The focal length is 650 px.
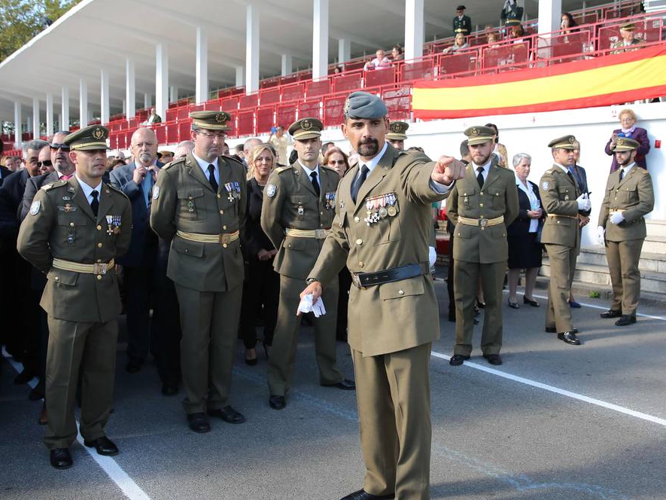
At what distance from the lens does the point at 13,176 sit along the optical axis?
5530 mm

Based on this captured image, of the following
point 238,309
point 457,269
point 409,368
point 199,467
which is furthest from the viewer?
point 457,269

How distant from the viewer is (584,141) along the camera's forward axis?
10831mm

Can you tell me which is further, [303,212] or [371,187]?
[303,212]

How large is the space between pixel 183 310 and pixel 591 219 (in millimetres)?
8399

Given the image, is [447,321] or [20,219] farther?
[447,321]

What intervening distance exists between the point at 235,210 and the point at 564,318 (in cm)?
359

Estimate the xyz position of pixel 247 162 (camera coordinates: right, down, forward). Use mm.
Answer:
(-986, -1013, 7495)

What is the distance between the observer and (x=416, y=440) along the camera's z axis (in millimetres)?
3078

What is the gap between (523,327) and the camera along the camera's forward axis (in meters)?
7.10

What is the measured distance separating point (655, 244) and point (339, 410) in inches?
253

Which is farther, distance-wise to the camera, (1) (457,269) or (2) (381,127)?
(1) (457,269)

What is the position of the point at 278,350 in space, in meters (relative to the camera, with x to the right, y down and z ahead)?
(-0.41, 0.77, 4.98)

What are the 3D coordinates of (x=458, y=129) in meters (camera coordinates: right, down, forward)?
(2.54, -2.43, 13.01)

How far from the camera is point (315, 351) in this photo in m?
5.51

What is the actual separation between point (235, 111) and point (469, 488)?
64.9 ft

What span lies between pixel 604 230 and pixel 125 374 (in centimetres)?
538

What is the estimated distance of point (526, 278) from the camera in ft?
27.2

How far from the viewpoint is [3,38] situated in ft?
180

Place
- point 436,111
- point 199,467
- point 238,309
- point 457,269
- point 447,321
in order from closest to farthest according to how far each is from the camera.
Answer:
point 199,467 < point 238,309 < point 457,269 < point 447,321 < point 436,111

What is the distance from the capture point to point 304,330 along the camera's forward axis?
23.6ft

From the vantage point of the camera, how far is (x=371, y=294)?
315 centimetres

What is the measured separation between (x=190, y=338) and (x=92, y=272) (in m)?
0.85
